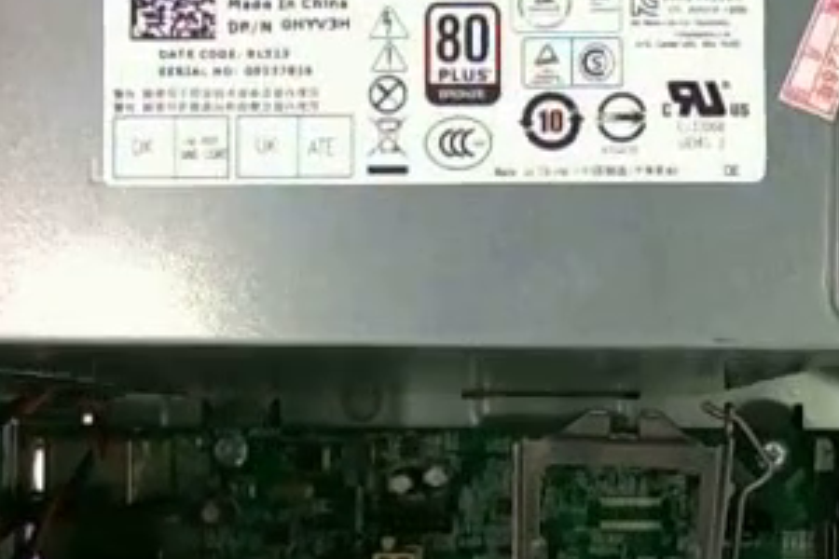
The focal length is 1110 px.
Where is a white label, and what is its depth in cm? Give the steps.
Pixel: (485, 1)
Edges: (107, 4), (762, 4)
Apparent size = 762 - 107 = 655 px
Physical size ≈ 7.7 cm
Distance = focal length × physical size / apparent size = 1110 × 7.7 / 655 = 13.0 cm
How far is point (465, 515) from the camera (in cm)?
27.0
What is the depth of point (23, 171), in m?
0.129
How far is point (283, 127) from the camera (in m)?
0.129
